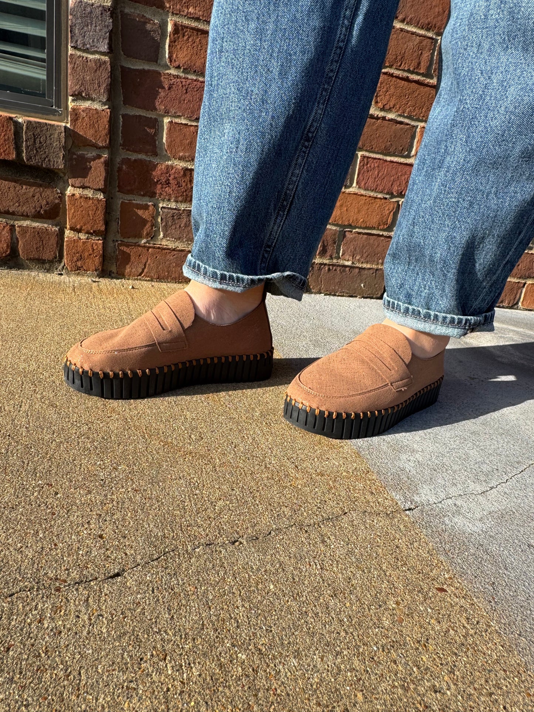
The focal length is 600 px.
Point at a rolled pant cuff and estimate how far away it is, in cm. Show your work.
Position in the image: (245, 281)
Opposite edges: (183, 271), (305, 287)
Apparent size = √((305 − 183)² + (287 − 271)²) = 123 px
Physical size ≈ 15.3 cm
Depth = focal length × physical size / apparent size = 600 × 15.3 / 123 = 74.6 cm
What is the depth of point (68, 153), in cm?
105.0
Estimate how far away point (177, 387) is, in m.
0.759
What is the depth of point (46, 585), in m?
0.460
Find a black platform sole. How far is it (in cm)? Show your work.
Position in the image: (169, 377)
Opposite edges: (69, 385), (271, 365)
Apparent size = √((271 − 69)² + (385 − 365)²) = 203 px
Physical size ≈ 25.1 cm
Depth = focal length × physical size / apparent size = 600 × 25.1 / 203 = 74.2 cm
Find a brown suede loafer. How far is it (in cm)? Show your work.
Position in the image: (170, 352)
Opposite edges: (63, 368), (271, 338)
Apparent size = √((271 − 63)² + (368 − 338)²) = 210 px
Physical size ≈ 25.8 cm
Depth = focal length × physical size / apparent size = 600 × 25.8 / 210 = 73.7 cm
